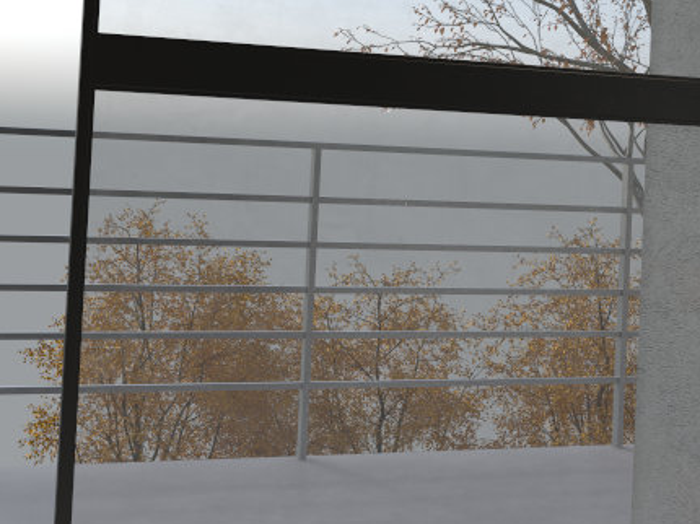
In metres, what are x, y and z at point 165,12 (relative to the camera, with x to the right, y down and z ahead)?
(-0.62, -0.84, 4.86)

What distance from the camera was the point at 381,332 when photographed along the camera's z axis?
8137mm

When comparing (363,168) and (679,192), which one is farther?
(679,192)

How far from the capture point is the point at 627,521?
712cm

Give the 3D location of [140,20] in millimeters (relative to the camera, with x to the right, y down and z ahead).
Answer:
(-698, -811, 4876)

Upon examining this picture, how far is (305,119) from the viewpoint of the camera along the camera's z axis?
4.82 m

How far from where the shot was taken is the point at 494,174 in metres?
4.64

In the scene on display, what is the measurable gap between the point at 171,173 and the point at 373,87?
8.00 ft

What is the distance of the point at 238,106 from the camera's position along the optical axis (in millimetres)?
4821

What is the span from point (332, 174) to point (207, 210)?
16.6 inches

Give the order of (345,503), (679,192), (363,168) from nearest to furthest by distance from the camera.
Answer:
(363,168), (679,192), (345,503)

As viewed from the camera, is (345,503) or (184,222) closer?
(184,222)

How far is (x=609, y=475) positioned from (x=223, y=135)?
348 centimetres

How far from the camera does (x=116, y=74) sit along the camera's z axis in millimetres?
2395

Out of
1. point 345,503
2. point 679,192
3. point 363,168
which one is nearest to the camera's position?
point 363,168

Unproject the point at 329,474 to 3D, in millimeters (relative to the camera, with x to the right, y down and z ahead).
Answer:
(-101, 1144, 8060)

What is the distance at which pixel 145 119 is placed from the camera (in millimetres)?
4930

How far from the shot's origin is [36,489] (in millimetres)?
3970

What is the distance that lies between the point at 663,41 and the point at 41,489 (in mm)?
4297

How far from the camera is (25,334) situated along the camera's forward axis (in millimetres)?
4171

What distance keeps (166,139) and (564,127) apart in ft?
13.7

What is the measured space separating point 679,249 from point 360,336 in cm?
227
